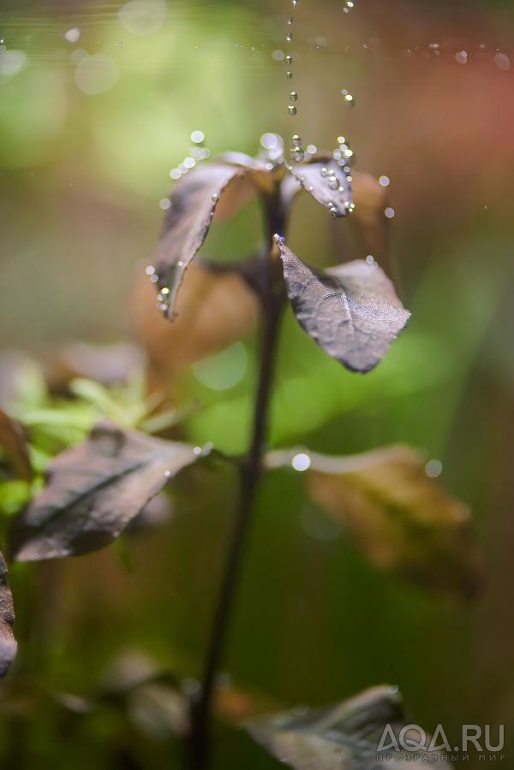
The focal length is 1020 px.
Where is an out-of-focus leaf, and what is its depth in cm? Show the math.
Position in the image: (399, 516)
Endpoints: (277, 453), (480, 579)
Size in pixels = √((480 - 277)² + (579 - 453)²) = 239 px
True size ≈ 3.1 cm
Distance from the camera = focal length · true size / size in pixels = 1020 · 3.1 / 239 = 13.2 cm
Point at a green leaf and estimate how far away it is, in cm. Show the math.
Position in the image: (96, 492)
Endpoints: (12, 552), (185, 444)
Size in pixels = √((185 - 12)² + (552 - 444)²) = 204 px
True size ≈ 2.2 cm
Distance from the camera = focal length · true size / size in pixels = 1020 · 2.2 / 204 = 11.0 cm
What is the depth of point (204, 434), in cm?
17.4
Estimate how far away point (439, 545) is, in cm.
13.4
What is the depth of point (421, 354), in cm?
18.1
